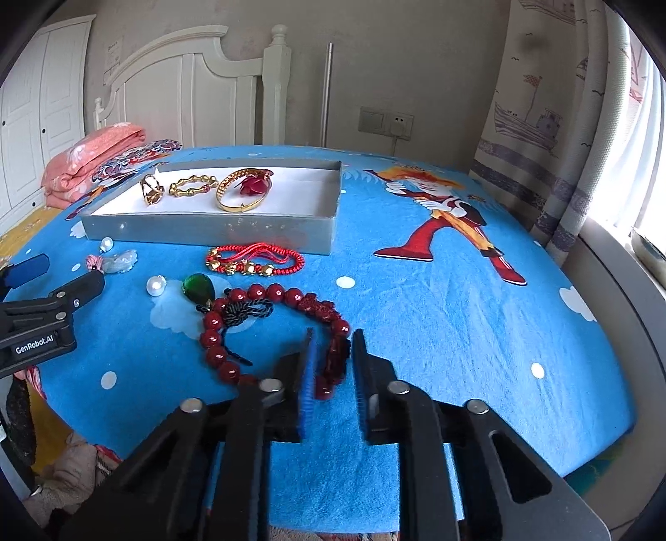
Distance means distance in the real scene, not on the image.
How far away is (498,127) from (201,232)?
602 millimetres

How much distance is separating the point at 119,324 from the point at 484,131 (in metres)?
0.728

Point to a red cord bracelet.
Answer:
[254,260]

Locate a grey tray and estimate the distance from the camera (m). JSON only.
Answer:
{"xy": [208, 229], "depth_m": 0.182}

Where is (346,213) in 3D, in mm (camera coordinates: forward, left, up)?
(259, -12, 63)

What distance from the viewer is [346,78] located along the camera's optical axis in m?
0.654

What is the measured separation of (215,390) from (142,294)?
9.9 cm

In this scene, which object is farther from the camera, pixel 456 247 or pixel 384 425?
pixel 456 247

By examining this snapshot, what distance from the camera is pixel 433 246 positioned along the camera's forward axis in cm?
22.3

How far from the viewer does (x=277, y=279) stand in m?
0.172

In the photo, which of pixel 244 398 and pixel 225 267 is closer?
pixel 244 398

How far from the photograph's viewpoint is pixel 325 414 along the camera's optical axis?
103 millimetres

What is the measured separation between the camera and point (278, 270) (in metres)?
0.172

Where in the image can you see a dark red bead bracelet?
(275, 325)

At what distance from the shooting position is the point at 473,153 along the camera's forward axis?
67.8 cm

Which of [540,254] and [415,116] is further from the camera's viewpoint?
[415,116]

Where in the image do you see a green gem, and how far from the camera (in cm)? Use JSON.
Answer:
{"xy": [199, 288], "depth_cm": 14.7}

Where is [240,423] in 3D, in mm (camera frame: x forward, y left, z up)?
(59, 26, -41)

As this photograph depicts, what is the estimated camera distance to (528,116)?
1.099ft

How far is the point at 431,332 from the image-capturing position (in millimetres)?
145

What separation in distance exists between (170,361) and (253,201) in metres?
0.195
